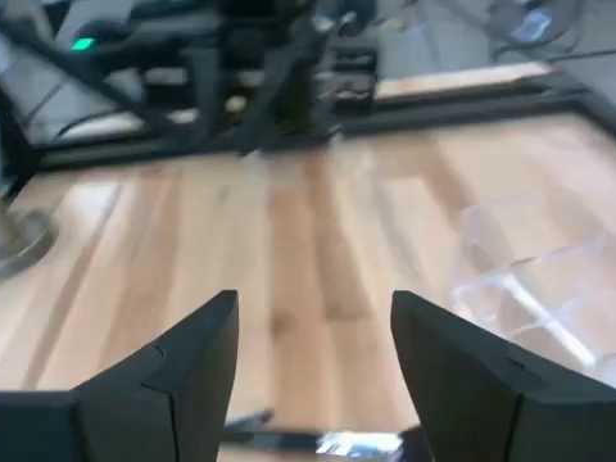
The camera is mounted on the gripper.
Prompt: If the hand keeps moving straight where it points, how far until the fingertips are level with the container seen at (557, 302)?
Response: about 7.0 in

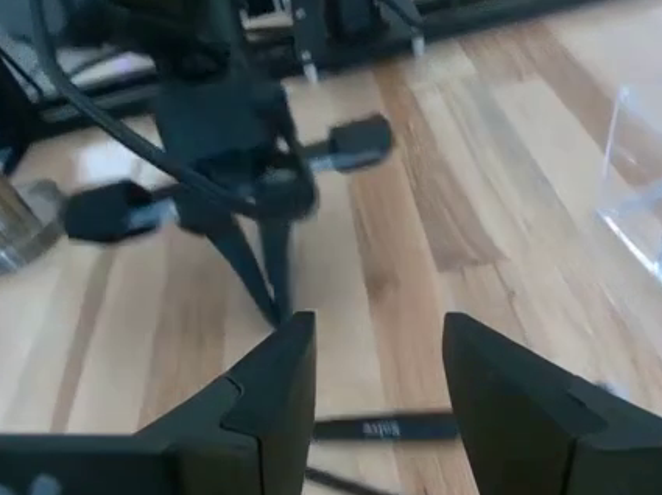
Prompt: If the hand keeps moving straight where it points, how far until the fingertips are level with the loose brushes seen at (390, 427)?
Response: about 3.6 in

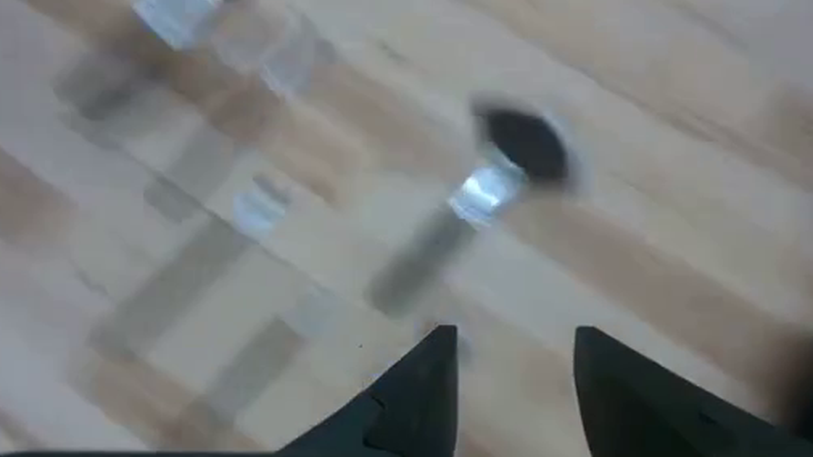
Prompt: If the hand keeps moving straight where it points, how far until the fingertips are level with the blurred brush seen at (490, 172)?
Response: about 8.7 in

